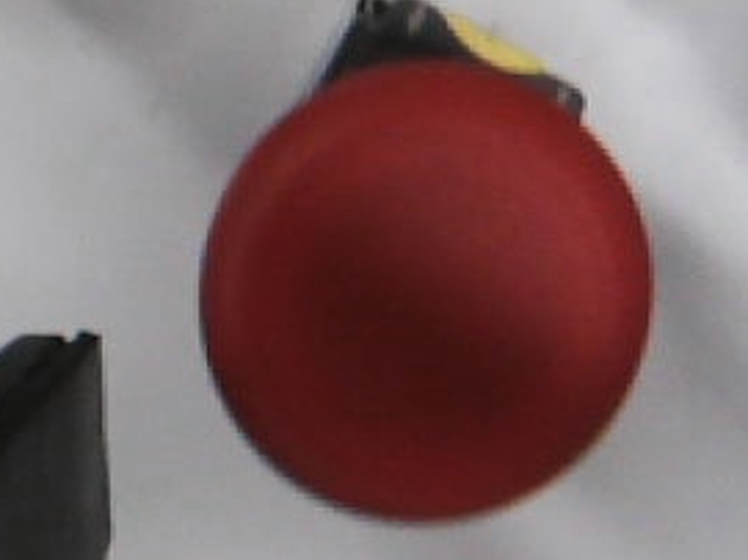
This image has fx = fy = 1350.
Operator: Does the red button located at (426, 271) stretch wider than 6 centimeters?
Options: No | Yes
Robot: No
Operator: How far from the camera would you say the red button located at (426, 271) is?
Options: 11.2 centimeters | 16.7 centimeters | 5.1 centimeters | 7.5 centimeters
Robot: 11.2 centimeters
